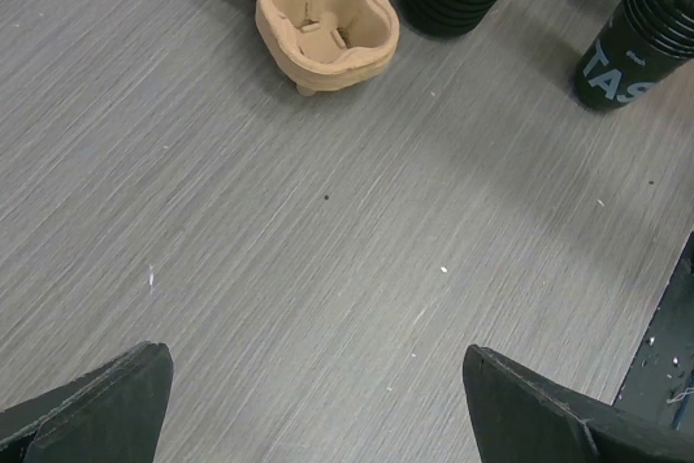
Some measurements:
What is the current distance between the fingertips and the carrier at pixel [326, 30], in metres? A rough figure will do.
0.39

